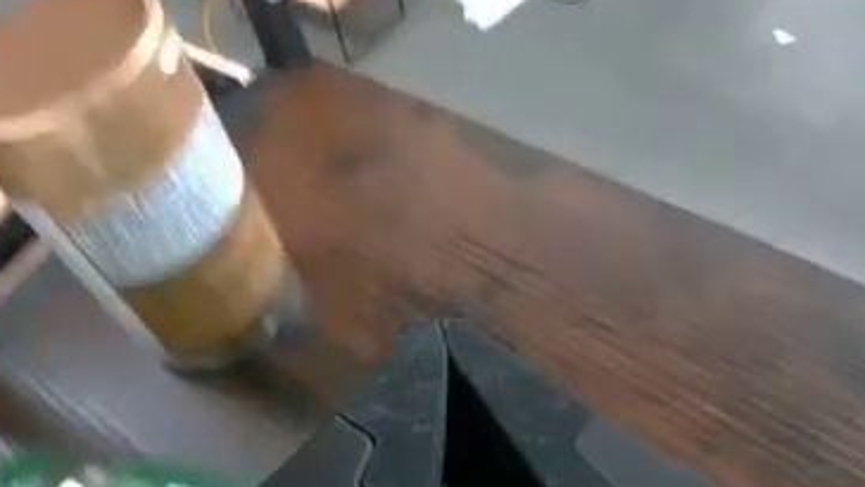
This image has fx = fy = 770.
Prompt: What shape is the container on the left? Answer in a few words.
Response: Roughly cylindrical

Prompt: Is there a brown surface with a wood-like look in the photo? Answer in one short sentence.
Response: Yes, there is a brown, wood-like surface.

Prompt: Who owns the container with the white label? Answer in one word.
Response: Unknown

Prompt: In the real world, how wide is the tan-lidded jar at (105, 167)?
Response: Around 5.3 cm.

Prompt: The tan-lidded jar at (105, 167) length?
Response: Around 11.7 cm.

